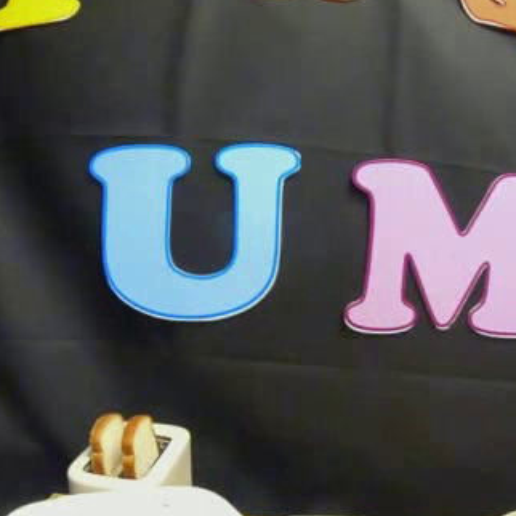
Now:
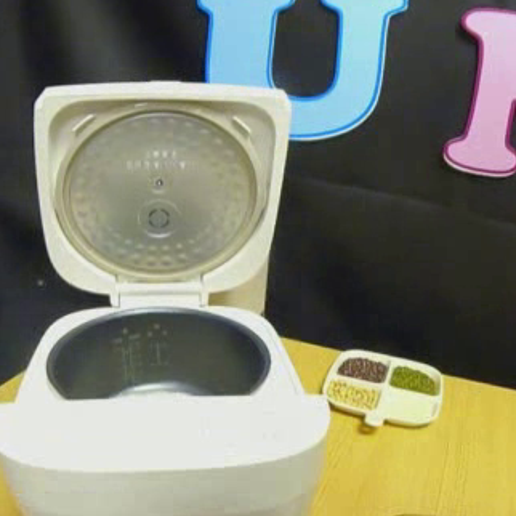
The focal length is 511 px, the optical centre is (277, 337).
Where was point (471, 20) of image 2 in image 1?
[362, 174]
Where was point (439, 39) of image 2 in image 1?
[333, 197]
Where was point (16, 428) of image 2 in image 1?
out of view
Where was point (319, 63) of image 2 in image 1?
[217, 236]
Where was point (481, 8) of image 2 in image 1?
[370, 160]
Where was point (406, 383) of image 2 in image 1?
out of view
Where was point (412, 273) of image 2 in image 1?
[327, 433]
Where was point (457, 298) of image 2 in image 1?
[373, 449]
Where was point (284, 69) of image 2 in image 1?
[182, 245]
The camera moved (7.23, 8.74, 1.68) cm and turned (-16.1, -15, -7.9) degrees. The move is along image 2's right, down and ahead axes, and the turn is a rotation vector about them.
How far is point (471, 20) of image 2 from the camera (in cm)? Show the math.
Match in image 1: (362, 174)
Lens distortion: too large to triangulate
Depth ≈ 56.5 cm
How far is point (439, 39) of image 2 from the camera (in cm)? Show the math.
Match in image 1: (333, 197)
Lens distortion: too large to triangulate
Depth ≈ 59.7 cm
